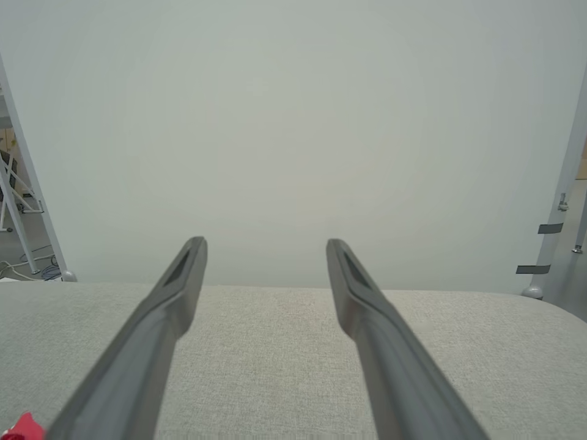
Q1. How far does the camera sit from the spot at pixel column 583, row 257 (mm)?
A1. 1374 millimetres

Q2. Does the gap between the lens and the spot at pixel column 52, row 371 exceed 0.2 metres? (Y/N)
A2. Y

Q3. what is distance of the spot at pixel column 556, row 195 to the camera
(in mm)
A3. 624 millimetres

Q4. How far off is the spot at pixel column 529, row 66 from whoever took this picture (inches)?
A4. 22 inches

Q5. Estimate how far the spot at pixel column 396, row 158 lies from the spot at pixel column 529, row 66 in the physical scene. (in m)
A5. 0.26 metres

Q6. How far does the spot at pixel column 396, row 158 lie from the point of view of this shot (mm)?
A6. 622 millimetres

